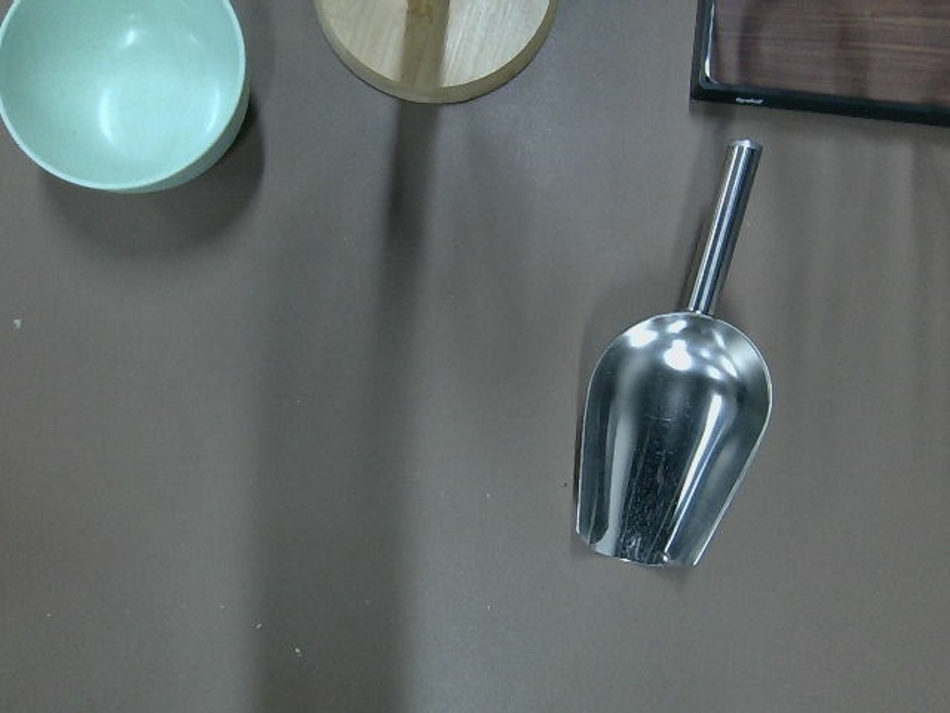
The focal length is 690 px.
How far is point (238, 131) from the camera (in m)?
0.417
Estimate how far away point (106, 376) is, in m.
0.408
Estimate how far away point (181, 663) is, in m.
0.398
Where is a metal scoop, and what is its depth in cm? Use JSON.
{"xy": [677, 409], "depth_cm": 37.6}
